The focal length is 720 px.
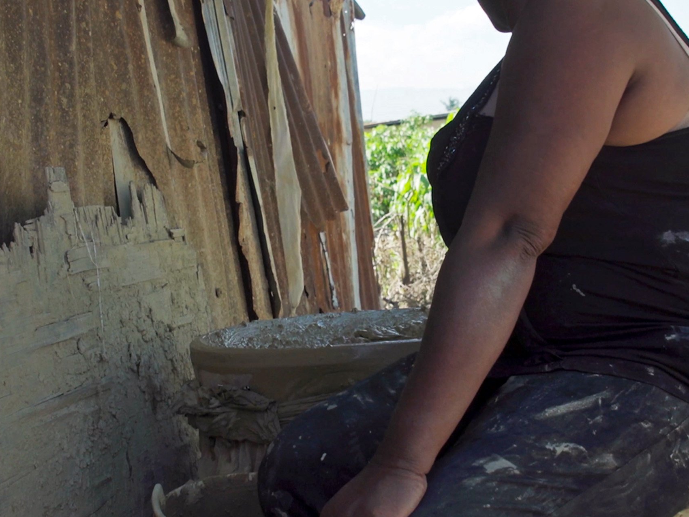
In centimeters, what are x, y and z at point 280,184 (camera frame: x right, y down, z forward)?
(-30, -35, 340)

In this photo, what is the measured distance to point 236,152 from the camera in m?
3.00

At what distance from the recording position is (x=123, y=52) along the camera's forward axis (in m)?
2.42

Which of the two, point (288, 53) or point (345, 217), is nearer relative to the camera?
point (288, 53)

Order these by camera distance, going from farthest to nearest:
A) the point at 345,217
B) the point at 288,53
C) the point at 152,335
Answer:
1. the point at 345,217
2. the point at 288,53
3. the point at 152,335

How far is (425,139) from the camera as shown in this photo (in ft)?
34.5

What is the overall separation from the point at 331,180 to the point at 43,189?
2.03 m

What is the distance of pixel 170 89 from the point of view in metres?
2.68

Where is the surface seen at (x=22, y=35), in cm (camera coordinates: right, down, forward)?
(-89, -62, 201)

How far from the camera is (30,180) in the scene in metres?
2.00

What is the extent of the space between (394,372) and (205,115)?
69.5 inches

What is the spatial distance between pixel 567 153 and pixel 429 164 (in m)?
0.39

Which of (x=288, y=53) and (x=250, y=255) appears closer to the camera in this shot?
(x=250, y=255)

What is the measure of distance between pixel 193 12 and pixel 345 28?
6.35 ft

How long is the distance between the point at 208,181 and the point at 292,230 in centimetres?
70

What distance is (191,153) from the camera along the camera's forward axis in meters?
2.76

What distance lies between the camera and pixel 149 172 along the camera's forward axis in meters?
2.51

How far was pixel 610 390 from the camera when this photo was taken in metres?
1.08

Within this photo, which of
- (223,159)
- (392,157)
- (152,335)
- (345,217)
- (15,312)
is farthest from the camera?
(392,157)

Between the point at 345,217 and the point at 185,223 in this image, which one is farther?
the point at 345,217

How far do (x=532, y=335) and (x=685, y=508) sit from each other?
34cm

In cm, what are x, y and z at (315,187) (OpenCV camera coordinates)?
(-15, -38, 382)

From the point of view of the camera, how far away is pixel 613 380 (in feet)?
3.59
